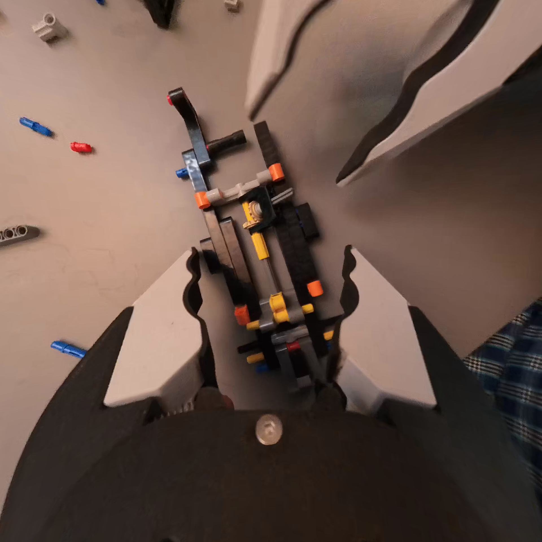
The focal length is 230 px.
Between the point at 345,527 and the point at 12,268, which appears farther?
the point at 12,268

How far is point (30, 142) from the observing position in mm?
148

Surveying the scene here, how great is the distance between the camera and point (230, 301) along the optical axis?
0.15 meters

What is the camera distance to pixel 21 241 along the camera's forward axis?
0.15 m

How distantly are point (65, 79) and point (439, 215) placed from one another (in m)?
0.26

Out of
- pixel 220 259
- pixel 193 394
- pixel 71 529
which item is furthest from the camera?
pixel 220 259

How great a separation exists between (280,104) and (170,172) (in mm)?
85

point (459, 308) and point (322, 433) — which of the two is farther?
point (459, 308)

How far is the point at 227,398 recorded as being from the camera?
153 millimetres

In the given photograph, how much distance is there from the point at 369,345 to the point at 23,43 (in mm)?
265

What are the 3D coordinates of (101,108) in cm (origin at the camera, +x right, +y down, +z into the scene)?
(-11.0, -10.6, 14.8)

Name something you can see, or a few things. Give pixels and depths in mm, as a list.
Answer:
- lego assembly [255, 243]: 144 mm
- bench [102, 190]: 150 mm

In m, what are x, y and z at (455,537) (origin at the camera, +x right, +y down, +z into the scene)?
(0.030, 0.043, 0.036)

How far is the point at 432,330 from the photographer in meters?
0.08

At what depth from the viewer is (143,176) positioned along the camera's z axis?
15.0cm

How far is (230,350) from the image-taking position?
0.505 ft

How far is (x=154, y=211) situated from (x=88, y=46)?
0.11 metres

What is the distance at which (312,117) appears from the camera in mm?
150
